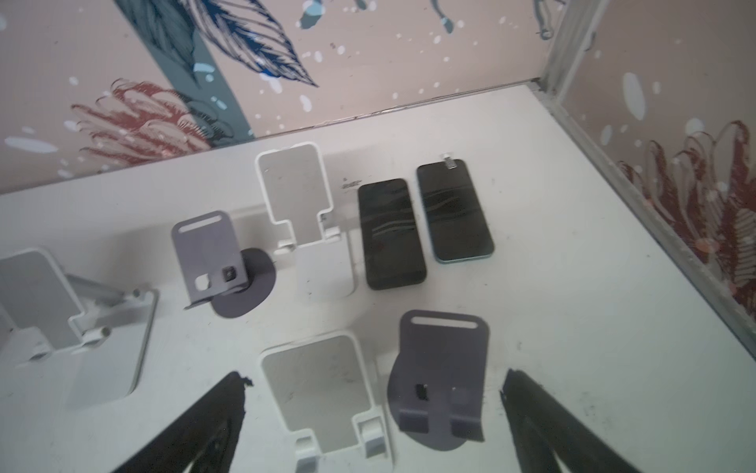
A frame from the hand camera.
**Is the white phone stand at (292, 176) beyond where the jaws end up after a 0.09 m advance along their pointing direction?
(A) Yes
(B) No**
(A)

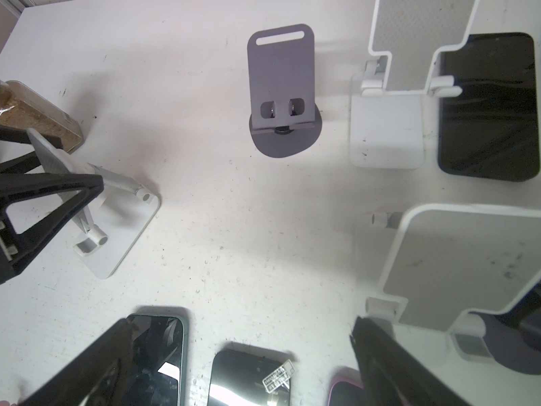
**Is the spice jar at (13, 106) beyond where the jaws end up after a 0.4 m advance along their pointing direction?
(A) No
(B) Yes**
(A)

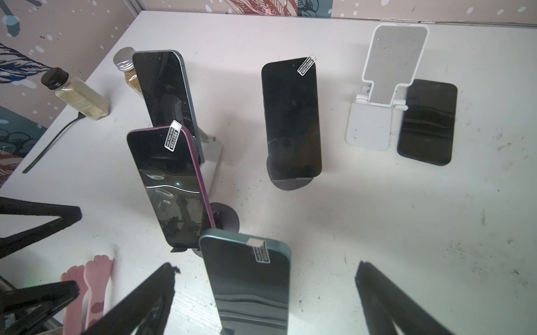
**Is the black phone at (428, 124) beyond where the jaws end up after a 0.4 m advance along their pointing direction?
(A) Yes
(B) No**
(B)

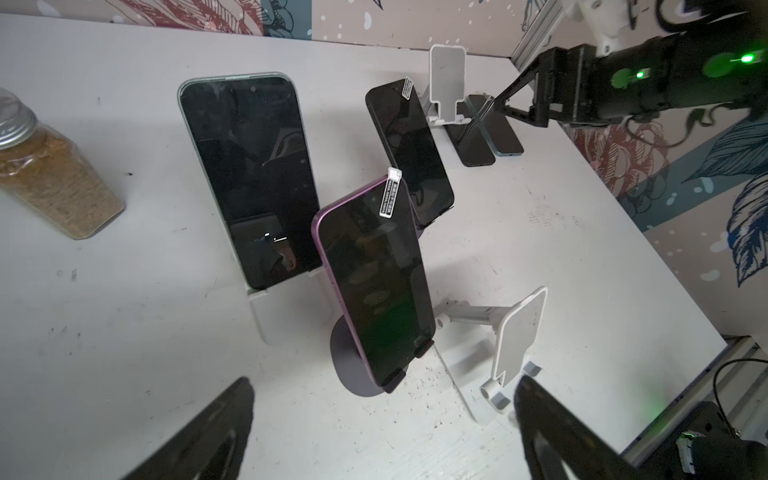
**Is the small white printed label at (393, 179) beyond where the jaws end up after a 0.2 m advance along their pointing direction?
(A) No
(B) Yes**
(A)

